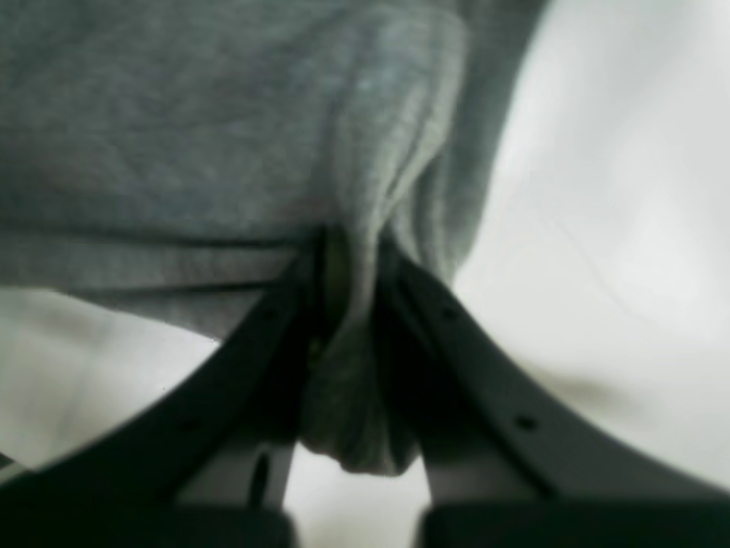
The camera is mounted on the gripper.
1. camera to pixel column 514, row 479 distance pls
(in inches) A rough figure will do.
2
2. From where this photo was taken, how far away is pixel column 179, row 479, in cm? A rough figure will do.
5
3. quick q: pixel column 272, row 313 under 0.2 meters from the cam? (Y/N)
Y.
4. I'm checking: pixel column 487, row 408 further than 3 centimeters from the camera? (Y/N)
Y.
